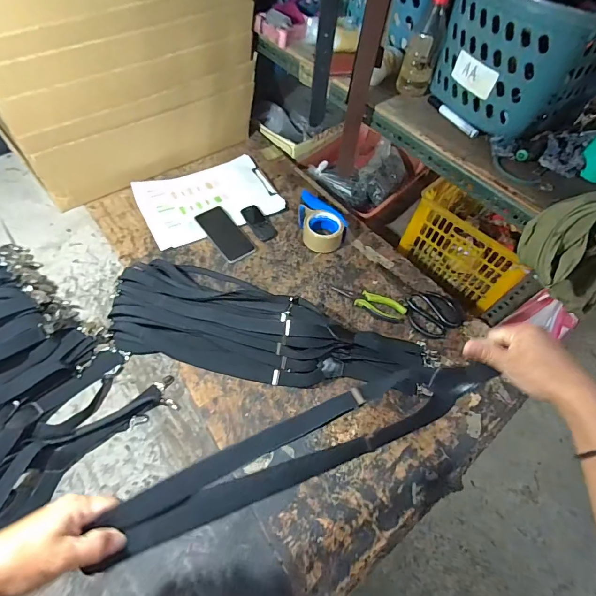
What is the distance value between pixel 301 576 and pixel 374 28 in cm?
85.5

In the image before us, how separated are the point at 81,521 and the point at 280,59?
0.945m

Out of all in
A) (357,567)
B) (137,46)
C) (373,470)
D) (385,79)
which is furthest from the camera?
(385,79)

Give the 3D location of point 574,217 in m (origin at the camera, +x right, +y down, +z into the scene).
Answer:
(0.399, -0.115, 0.529)

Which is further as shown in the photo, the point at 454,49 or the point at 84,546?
the point at 454,49

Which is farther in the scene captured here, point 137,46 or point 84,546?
point 137,46

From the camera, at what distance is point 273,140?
1.111 metres

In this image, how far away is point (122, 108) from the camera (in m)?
0.764

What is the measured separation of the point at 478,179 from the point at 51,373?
814mm

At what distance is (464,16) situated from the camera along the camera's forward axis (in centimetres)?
62.2

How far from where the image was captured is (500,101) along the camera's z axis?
639mm

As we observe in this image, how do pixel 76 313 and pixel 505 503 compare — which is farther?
pixel 505 503

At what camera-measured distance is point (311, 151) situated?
3.639 feet

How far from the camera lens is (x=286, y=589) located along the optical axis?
0.518 meters

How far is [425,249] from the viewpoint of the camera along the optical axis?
945 millimetres

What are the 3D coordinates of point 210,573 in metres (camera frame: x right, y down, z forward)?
(-0.125, 0.393, 0.523)

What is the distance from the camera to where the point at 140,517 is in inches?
14.80

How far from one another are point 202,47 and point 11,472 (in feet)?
2.786

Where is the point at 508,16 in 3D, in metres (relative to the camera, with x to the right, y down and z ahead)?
(0.324, -0.432, 0.564)

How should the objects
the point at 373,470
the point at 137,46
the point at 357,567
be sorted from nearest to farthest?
the point at 357,567 < the point at 373,470 < the point at 137,46

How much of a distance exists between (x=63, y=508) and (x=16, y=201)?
824 mm

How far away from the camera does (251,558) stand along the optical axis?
21.09 inches

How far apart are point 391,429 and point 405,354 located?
307 mm
